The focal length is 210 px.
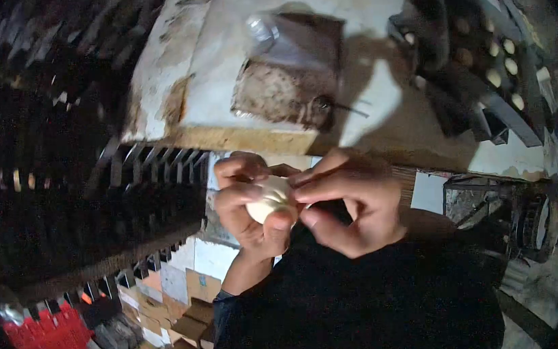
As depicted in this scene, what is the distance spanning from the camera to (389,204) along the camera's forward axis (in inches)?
6.10

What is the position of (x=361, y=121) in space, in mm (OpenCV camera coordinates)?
(220, -141, 514)

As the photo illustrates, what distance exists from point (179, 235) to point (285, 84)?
141.2cm

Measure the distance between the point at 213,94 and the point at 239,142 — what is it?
17.3 cm

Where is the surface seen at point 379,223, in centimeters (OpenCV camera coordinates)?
(8.6, 4.2, 16.1)

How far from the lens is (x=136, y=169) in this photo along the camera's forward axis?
816 mm

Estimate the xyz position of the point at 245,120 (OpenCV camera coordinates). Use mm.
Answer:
(-89, -144, 541)

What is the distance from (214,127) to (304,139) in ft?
0.83

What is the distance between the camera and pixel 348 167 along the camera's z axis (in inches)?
6.24

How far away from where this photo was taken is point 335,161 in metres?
0.17

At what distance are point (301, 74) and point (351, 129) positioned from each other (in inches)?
7.92

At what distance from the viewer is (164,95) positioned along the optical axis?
1.937 feet

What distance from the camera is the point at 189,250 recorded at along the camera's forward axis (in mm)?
1583

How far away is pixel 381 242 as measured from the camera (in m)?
0.17

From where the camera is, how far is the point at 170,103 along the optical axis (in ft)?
1.93

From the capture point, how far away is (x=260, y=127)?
542 millimetres

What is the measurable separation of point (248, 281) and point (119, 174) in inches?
31.13
